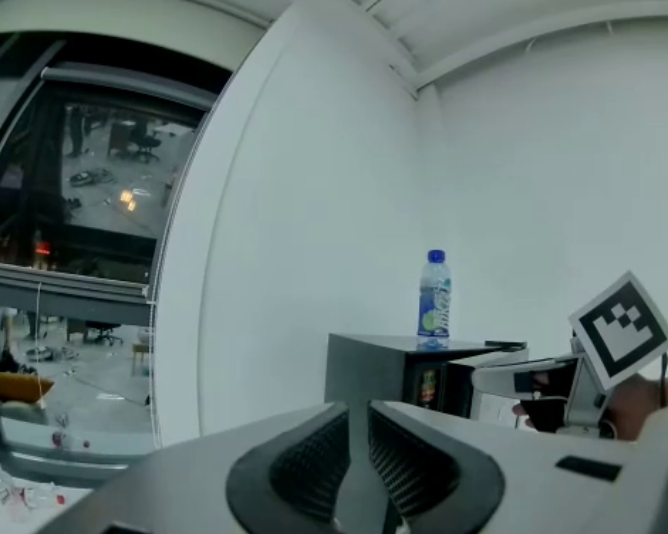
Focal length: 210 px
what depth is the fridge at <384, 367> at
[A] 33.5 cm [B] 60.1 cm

A

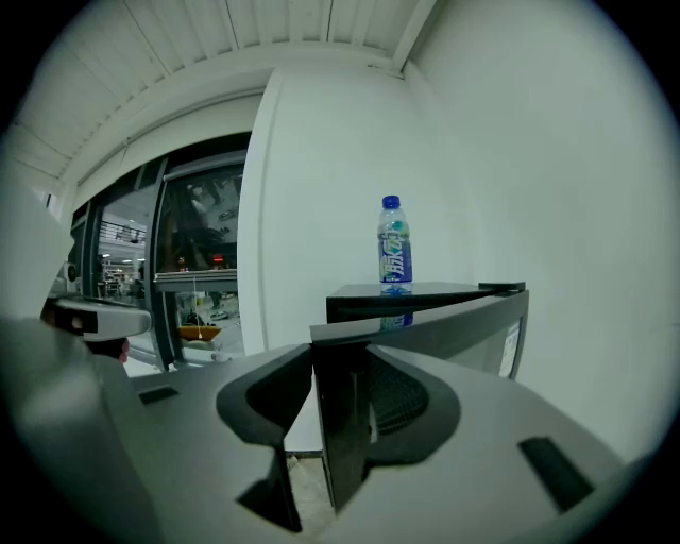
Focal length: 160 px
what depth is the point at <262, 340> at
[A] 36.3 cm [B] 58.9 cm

B

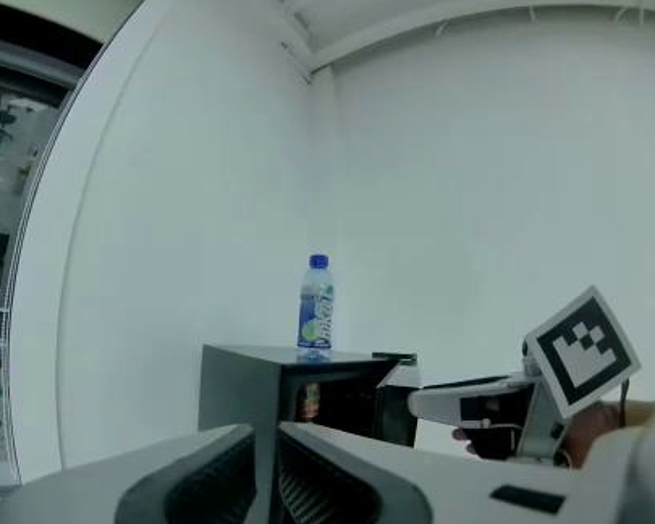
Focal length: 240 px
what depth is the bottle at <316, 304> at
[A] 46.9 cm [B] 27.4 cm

A

